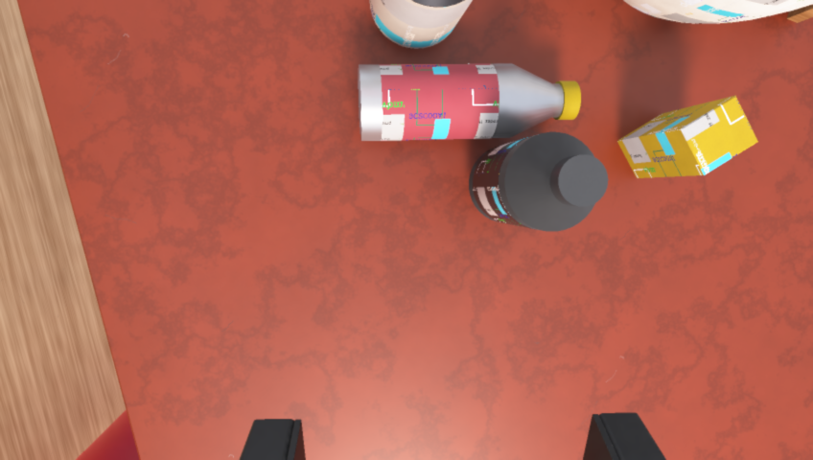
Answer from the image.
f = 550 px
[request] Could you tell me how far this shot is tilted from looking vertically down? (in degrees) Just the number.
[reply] 8
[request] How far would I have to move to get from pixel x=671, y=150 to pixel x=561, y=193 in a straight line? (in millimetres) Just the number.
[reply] 147
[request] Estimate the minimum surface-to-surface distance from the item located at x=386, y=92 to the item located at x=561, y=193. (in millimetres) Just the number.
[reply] 4
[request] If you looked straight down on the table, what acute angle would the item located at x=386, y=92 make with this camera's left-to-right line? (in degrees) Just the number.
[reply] 2
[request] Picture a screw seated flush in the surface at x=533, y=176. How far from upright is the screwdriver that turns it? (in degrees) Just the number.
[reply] 56
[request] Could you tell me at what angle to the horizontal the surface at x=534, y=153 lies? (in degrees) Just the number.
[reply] 56
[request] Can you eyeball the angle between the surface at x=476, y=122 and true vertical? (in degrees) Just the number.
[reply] 49
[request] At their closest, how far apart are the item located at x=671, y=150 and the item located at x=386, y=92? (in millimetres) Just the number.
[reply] 54
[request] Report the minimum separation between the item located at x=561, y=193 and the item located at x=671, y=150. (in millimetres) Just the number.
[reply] 71
